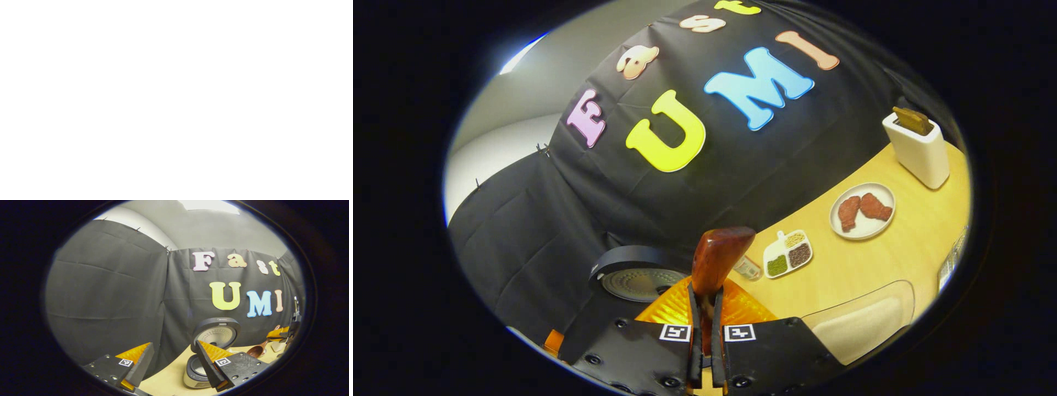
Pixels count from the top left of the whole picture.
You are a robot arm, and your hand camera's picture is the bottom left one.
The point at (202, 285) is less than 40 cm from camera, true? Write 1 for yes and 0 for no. 0
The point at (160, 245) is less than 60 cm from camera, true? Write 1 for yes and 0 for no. 0
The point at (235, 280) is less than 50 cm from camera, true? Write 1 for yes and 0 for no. 0
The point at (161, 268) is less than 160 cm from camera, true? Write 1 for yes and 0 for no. 1
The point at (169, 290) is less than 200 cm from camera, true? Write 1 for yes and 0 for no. 1
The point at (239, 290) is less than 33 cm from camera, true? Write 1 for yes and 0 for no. 0
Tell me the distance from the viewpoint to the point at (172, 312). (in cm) around 97.3 cm
